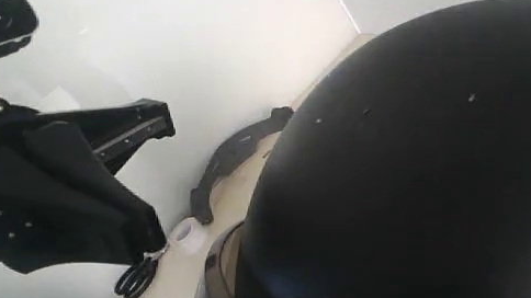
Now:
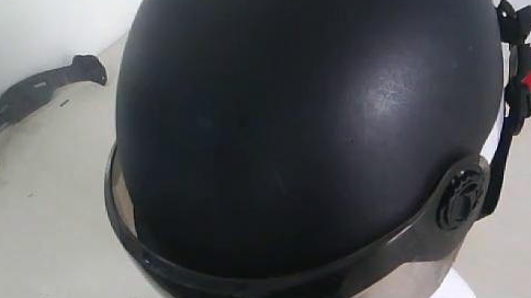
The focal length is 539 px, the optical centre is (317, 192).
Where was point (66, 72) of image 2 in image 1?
[266, 125]
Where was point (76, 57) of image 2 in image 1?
[273, 110]
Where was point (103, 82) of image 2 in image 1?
hidden
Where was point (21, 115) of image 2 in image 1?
[231, 168]
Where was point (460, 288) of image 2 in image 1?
out of view
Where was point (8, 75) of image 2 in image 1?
[218, 133]
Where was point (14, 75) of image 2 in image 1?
[224, 132]
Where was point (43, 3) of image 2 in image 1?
[243, 64]
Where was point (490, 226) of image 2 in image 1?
out of view
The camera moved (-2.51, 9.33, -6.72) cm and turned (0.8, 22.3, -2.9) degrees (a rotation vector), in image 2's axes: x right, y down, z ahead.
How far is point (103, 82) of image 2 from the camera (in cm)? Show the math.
Same point in image 1: hidden, so can't triangulate
Depth by eye: about 106.4 cm
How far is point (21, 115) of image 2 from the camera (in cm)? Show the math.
Same point in image 1: (231, 168)
Lens distortion: small
Without the rotation = (231, 168) rotated by (-0.8, -22.3, 2.9) degrees = (-10, 162)
Disparity in y = 162 - 115 = 47 px
Pixels from centre = 162 - 192 = -30 px
Depth = (focal length * move down - pixels from centre * move ahead) / disparity = (539 * 9.33 - (-30) * (-6.72)) / 47 = (5028.87 - 201.6) / 47 = 4827.27 / 47 = 102.7 cm
